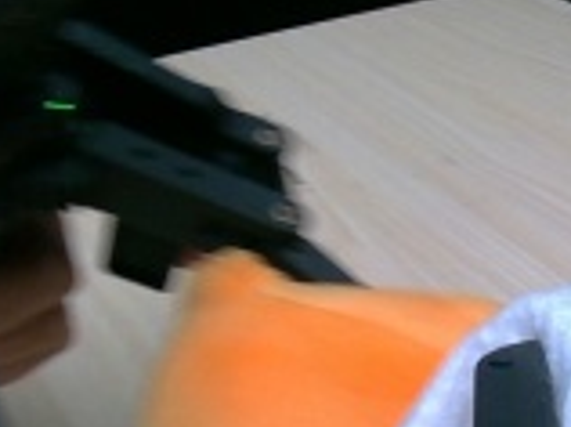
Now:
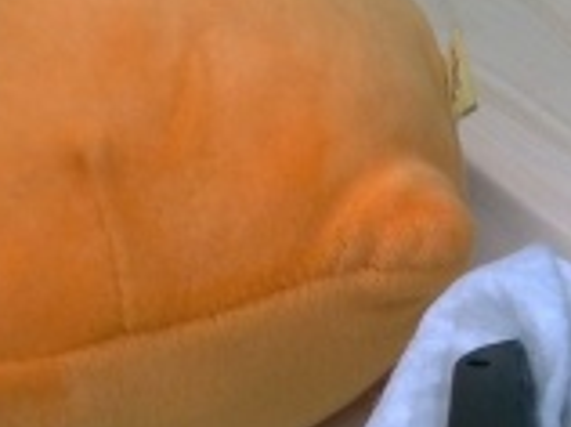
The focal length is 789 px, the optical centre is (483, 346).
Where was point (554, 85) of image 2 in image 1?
out of view
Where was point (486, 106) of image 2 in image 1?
out of view
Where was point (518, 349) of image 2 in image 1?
on the gripper
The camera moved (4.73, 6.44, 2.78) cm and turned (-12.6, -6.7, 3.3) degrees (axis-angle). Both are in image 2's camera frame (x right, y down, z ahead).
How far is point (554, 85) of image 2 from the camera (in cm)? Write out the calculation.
Same point in image 1: out of view, so can't triangulate
Depth by eye: about 24.9 cm
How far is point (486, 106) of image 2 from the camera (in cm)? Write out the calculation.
Same point in image 1: out of view, so can't triangulate
Depth by eye: about 24.5 cm
